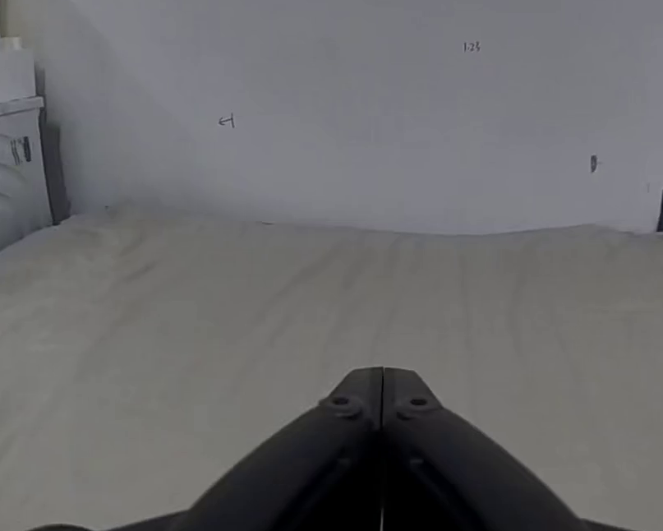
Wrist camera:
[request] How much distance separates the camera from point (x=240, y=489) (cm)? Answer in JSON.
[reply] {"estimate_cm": 7.2}
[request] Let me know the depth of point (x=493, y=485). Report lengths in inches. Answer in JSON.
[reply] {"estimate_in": 2.7}
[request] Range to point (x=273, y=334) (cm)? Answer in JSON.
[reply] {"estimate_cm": 72.4}
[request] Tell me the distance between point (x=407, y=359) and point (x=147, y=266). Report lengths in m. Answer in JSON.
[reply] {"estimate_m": 0.583}
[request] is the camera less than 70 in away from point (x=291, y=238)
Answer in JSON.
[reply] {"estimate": true}
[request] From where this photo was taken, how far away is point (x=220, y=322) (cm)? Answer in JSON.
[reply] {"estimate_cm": 75.5}
